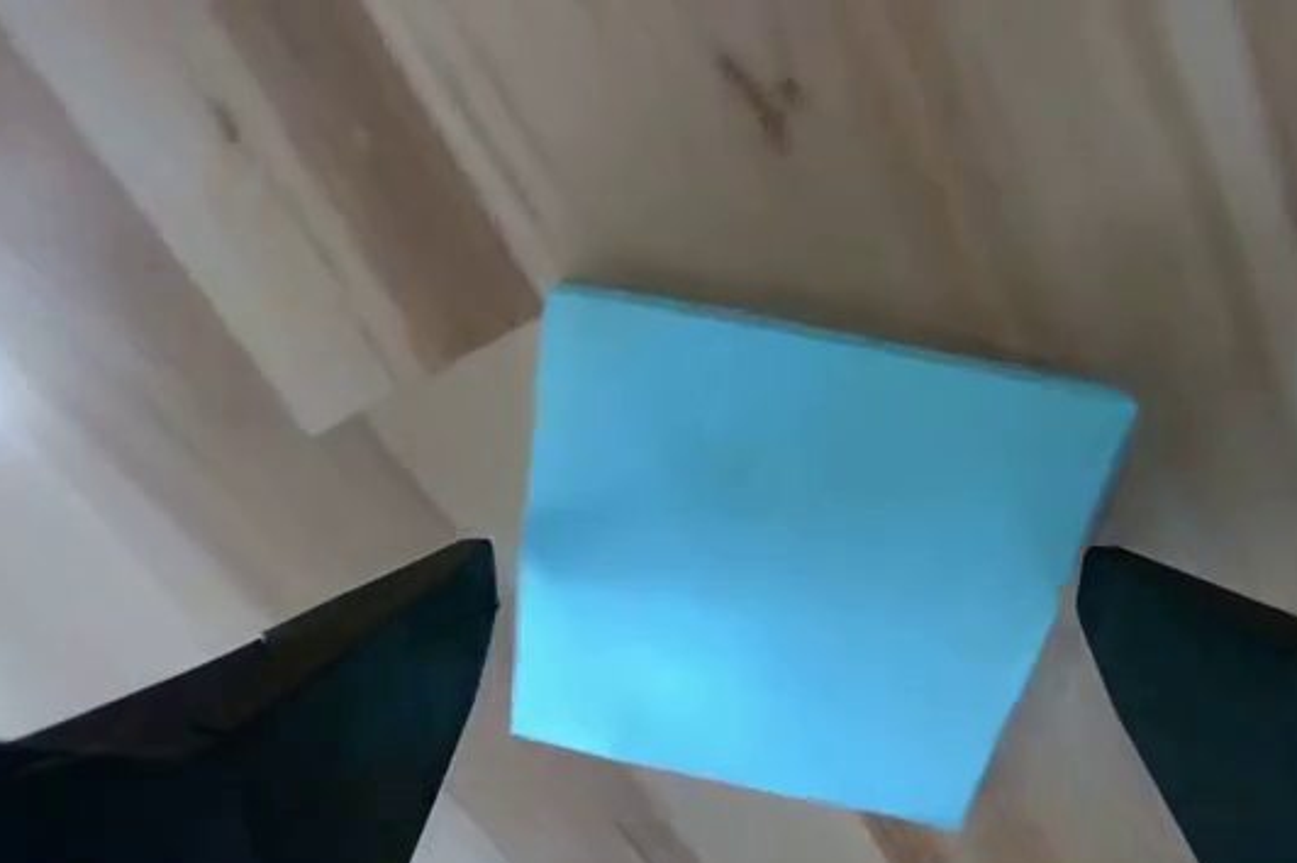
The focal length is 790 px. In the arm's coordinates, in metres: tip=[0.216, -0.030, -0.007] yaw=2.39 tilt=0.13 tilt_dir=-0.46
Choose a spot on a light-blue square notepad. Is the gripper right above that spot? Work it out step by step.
Light-blue square notepad: at (813, 491)
Where the gripper would land: (808, 572)
Error right in the image ≈ 0.000 m
Error up in the image ≈ 0.013 m
Image right, in the arm's axes = (cos(yaw), sin(yaw)) = (cos(2.39), sin(2.39)) = (-0.731, 0.683)
Image up, in the arm's axes = (-sin(yaw), cos(yaw)) = (-0.683, -0.731)
Move = error right × image right + error up × image up = 0.000 × (-0.731, 0.683) + 0.013 × (-0.683, -0.731) = (-0.009, -0.010) m
New position = tip + move = (0.216, -0.030) + (-0.009, -0.010) = (0.207, -0.040) m
Distance to move = √((-0.009)² + (-0.010)²) = 0.013 m
Lined up (within 0.02 m)? 0.013 < 0.02, so yes
